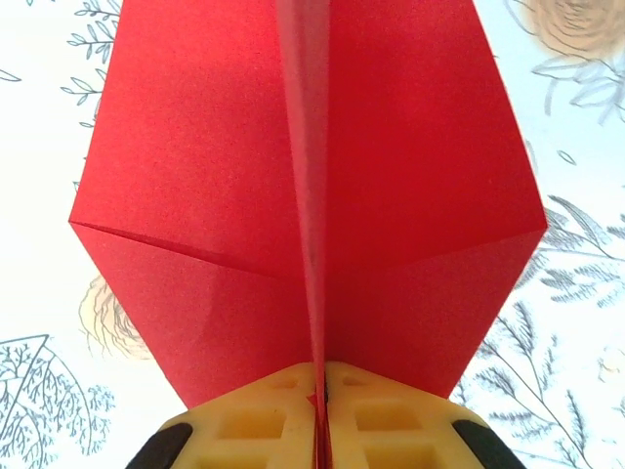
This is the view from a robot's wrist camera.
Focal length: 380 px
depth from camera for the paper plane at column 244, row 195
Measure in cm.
Its depth is about 9.2 cm.

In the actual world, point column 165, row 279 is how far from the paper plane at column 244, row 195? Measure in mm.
roughly 27 mm

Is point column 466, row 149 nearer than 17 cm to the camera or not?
yep

